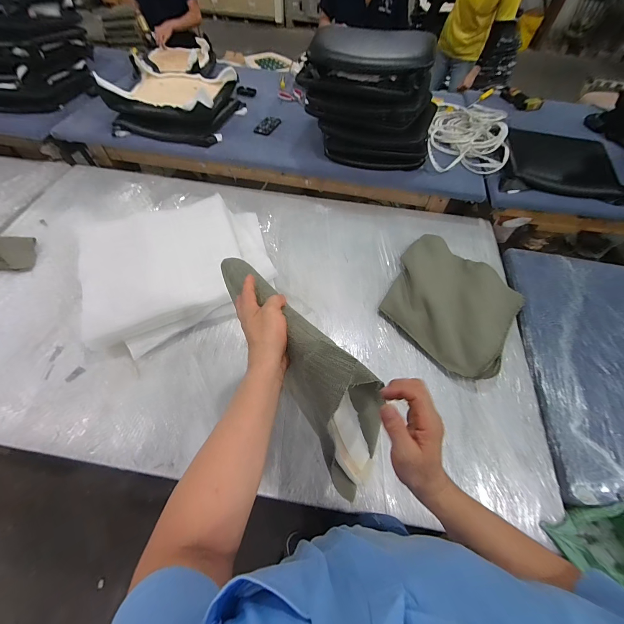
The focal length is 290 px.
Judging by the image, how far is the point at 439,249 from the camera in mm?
1136

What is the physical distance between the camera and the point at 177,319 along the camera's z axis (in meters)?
0.93

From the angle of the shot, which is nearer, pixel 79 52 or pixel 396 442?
pixel 396 442

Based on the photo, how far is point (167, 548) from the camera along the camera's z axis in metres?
0.30

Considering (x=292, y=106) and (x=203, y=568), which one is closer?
(x=203, y=568)

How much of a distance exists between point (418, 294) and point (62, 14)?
6.566 ft

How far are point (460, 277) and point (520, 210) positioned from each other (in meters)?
0.50

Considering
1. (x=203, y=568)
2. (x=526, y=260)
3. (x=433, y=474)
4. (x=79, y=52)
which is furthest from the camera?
(x=79, y=52)

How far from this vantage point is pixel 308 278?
3.587ft

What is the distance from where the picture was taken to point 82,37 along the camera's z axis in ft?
4.62

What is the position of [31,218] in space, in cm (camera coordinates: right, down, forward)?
(-118.2, -39.4, 123.3)

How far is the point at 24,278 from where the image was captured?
105.1cm

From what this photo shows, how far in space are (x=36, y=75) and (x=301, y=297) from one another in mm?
1593

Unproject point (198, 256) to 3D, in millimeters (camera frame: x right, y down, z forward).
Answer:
(-393, -192, 1013)

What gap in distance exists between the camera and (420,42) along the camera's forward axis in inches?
42.97

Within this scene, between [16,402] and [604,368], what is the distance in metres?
1.77

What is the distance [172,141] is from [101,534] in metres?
1.69

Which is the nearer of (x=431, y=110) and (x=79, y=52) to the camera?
(x=431, y=110)

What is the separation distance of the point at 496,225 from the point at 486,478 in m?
1.05

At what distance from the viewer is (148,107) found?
1.28 meters

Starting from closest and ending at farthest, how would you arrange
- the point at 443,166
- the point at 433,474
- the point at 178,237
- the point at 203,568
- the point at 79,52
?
the point at 203,568 → the point at 433,474 → the point at 178,237 → the point at 443,166 → the point at 79,52

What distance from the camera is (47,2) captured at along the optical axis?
4.182 ft

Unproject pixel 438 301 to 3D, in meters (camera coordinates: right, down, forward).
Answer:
(0.421, -0.036, 0.975)
